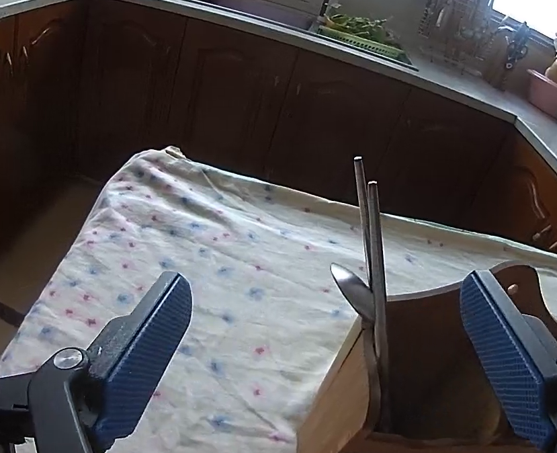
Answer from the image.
The distance from the camera to the spot at pixel (450,183) is 127.5 cm.
Measured from the camera, the spot at pixel (59,3) is 93.6 cm away.
The spot at pixel (419,86) lies at roughly 111.2 cm from the camera.
The depth at the spot at pixel (259,125) is 125.8 cm.
The z-distance from the camera to the spot at pixel (266,54) is 112.3 cm.
Along the camera's viewing axis, the spot at pixel (314,216) is 50.2 cm out.
From the lens, the spot at pixel (330,181) is about 133.9 cm away.
